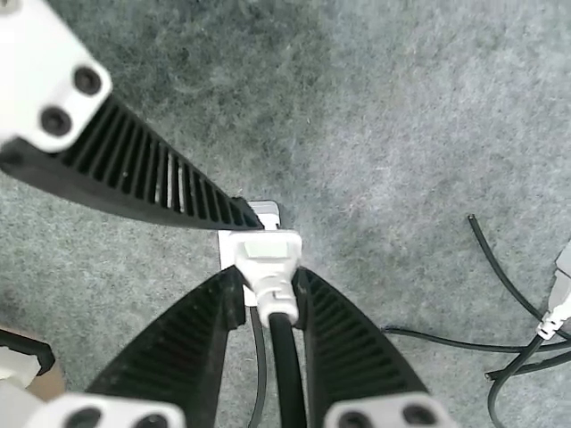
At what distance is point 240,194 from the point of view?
0.205 meters

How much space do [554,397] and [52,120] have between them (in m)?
0.339

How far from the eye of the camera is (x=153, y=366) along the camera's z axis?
0.279ft

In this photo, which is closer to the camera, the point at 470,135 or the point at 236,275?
the point at 236,275

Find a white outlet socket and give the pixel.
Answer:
(265,215)

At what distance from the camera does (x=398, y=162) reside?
0.666ft

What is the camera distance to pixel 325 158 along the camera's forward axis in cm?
20.0

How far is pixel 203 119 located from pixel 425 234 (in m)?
0.131

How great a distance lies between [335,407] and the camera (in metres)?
0.077

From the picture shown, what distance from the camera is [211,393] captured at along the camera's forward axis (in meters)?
0.092

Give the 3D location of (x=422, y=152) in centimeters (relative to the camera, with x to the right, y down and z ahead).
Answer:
(6.5, -3.1, 20.2)

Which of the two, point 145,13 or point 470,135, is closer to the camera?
point 145,13

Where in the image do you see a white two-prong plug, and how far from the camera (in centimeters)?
(265, 259), 12.4 centimeters

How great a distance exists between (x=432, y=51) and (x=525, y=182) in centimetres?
8.8

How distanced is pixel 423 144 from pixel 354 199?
43mm

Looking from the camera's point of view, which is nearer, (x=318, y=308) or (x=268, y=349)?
(x=318, y=308)

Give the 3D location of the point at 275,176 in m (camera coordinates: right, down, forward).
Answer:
(-0.009, -0.019, 0.202)

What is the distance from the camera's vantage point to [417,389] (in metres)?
0.081

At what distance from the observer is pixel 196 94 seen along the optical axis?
7.20 inches
